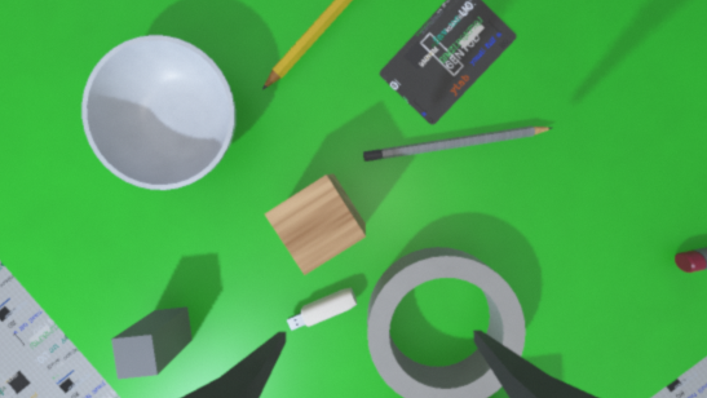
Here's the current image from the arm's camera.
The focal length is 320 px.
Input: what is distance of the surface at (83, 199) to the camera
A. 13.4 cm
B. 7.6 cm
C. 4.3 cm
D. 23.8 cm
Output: D
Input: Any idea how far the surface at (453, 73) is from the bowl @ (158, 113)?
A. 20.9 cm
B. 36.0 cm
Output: A
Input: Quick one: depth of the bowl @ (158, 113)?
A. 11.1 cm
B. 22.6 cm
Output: B
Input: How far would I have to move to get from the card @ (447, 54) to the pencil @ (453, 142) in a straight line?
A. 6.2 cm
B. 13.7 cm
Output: A
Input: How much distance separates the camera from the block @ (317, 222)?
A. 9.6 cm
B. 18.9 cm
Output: B
